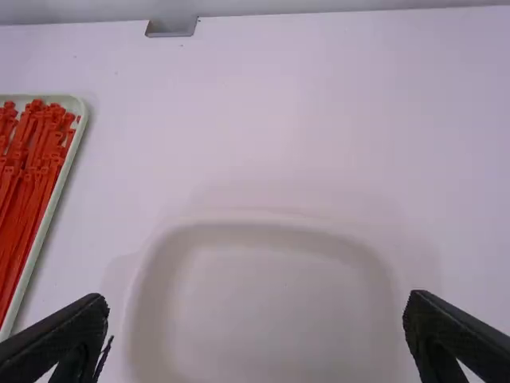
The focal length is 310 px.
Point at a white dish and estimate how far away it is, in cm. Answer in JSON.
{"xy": [263, 231], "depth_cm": 24.2}
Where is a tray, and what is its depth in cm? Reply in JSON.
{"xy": [60, 183], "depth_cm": 30.4}
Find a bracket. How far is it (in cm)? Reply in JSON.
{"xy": [171, 27], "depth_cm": 39.3}
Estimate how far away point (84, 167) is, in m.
0.321
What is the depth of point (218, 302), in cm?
24.9
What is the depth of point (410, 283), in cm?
23.5
